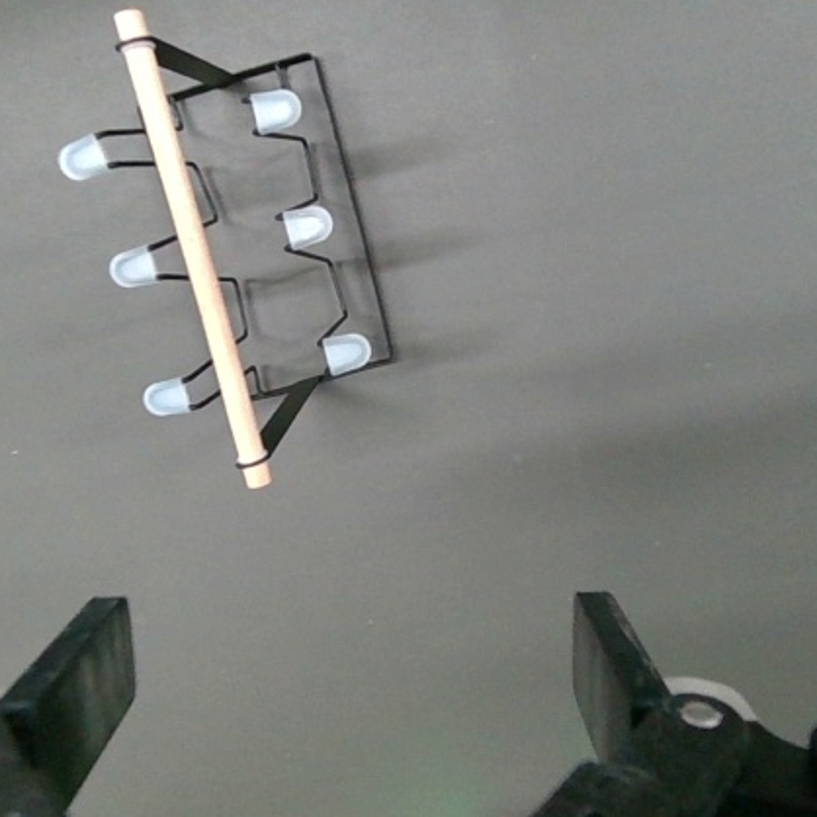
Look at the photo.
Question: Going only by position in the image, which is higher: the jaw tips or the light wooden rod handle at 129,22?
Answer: The light wooden rod handle at 129,22.

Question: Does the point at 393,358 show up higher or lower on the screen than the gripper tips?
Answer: Higher.

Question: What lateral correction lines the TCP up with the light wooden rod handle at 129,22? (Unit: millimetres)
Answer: Left by 123 mm.

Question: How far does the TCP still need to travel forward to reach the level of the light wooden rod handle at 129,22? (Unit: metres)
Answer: Approx. 0.222 m.

